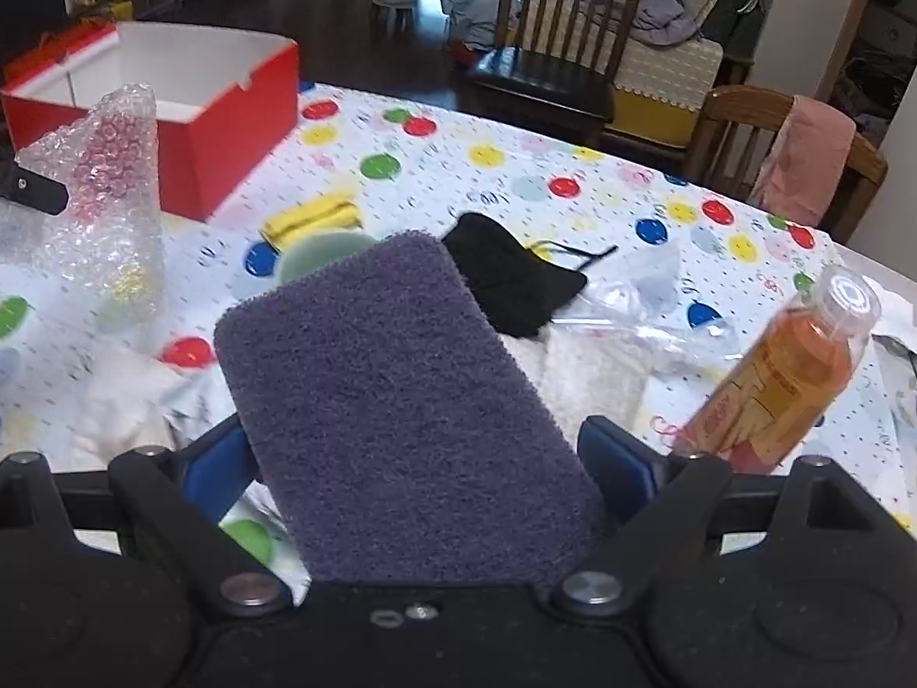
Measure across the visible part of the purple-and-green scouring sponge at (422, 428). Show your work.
Physical span ~ 6.1 cm
Endpoints: (276, 502), (526, 377)
Span in the image = sqrt((526 - 276)**2 + (502 - 377)**2) = 280 px
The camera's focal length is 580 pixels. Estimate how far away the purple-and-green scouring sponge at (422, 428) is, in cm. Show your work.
Distance from the camera = focal length * physical span / span in the image = 580 * 6.1 / 280 = 12.6 cm
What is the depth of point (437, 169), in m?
0.61
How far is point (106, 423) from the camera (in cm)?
31.1
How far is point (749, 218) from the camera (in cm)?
62.1
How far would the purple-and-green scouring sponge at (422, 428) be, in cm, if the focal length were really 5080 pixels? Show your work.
Distance from the camera = focal length * physical span / span in the image = 5080 * 6.1 / 280 = 110.7 cm
